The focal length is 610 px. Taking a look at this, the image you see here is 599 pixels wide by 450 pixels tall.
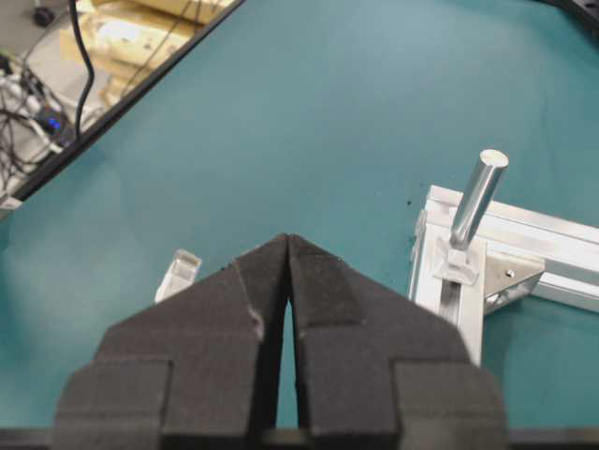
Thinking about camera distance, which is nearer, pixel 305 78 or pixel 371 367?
pixel 371 367

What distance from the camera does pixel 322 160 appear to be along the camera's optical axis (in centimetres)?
34.3

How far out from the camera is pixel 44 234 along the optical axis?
28.5cm

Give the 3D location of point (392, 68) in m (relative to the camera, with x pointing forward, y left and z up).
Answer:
(0.412, -0.066, 0.111)

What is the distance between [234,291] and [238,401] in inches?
1.14

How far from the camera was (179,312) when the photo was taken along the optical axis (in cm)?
8.6

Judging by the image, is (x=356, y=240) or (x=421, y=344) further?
(x=356, y=240)

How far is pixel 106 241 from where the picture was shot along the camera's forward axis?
28.7cm

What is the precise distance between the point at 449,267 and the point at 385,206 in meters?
0.066

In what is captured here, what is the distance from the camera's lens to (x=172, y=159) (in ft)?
1.079

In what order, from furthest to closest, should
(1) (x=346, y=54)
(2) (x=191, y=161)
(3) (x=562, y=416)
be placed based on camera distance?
(1) (x=346, y=54) → (2) (x=191, y=161) → (3) (x=562, y=416)

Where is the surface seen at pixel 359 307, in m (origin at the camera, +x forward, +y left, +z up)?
(0.089, -0.009, -0.011)

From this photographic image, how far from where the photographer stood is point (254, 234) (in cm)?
30.1

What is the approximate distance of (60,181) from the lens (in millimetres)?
309

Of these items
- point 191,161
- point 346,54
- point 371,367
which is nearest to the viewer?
point 371,367

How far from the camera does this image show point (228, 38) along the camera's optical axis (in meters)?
0.413

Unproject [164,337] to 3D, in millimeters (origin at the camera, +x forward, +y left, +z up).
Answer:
(78, 17, -13)

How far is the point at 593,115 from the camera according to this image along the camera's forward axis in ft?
1.329

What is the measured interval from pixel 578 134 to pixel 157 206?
10.58 inches

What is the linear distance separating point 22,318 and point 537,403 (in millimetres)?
222

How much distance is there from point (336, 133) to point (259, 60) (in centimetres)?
8.3

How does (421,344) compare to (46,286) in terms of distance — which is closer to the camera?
(421,344)
